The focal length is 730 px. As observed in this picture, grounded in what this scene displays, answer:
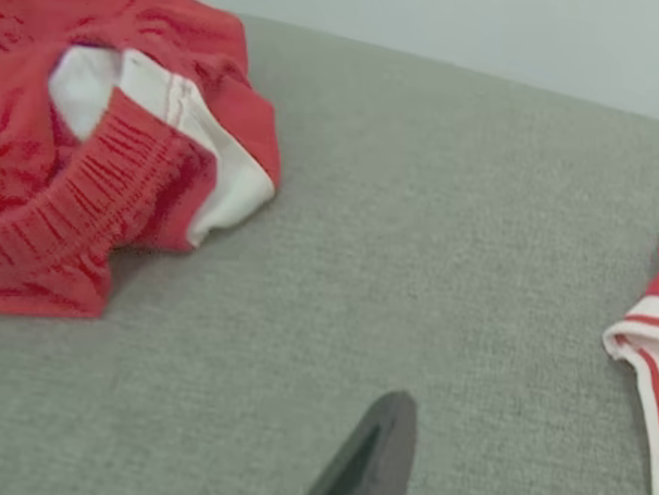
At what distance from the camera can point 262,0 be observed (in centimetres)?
65.2

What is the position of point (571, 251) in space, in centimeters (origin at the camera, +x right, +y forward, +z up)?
(8.7, 26.1, 0.0)

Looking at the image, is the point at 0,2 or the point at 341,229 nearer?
the point at 341,229

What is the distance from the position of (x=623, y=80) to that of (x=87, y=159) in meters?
0.465

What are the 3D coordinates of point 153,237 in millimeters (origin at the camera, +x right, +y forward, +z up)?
(-51, 248, 2)

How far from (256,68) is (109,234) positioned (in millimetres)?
189

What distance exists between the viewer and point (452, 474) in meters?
0.183

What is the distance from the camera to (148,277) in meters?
0.248

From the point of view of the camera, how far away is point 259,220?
273 mm

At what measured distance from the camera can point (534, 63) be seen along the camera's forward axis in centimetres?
59.2

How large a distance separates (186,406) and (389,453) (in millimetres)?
122

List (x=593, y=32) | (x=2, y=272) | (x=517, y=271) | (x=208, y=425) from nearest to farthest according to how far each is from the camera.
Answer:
(x=208, y=425)
(x=2, y=272)
(x=517, y=271)
(x=593, y=32)

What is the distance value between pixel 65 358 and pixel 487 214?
0.148 meters

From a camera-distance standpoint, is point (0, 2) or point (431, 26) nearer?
point (0, 2)

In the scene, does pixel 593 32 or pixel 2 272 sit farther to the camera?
pixel 593 32

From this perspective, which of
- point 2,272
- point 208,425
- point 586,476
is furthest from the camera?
point 2,272

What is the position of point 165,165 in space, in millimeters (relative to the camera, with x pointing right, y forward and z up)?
(-44, 238, 22)

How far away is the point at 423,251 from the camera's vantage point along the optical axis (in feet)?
0.849

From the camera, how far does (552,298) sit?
238 mm

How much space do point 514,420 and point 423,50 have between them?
472 millimetres

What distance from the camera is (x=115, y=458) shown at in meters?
0.195

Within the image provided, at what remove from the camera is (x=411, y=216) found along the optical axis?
278 mm
